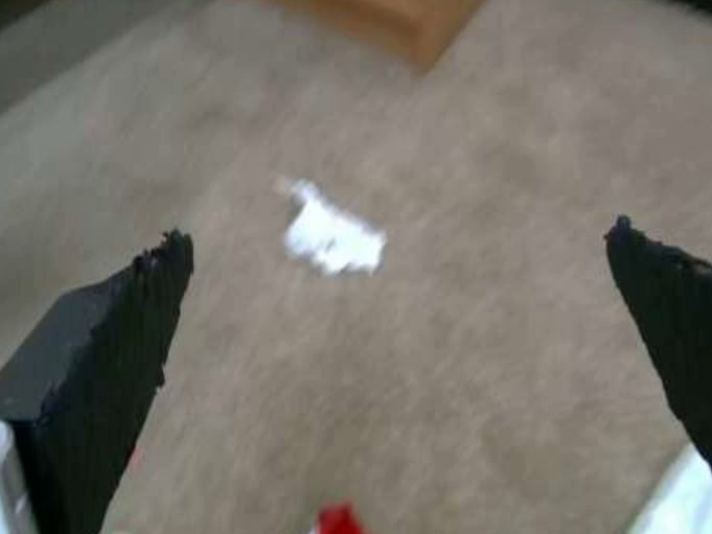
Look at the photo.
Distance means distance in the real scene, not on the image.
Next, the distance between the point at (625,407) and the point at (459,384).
154 mm

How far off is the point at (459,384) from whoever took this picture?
484 mm

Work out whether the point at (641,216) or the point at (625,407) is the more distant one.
the point at (641,216)

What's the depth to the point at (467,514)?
420 mm

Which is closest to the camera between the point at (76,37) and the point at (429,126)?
the point at (429,126)

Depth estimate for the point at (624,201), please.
611 mm

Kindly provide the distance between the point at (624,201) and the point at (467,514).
369 mm

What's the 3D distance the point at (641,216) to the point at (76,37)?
845 mm

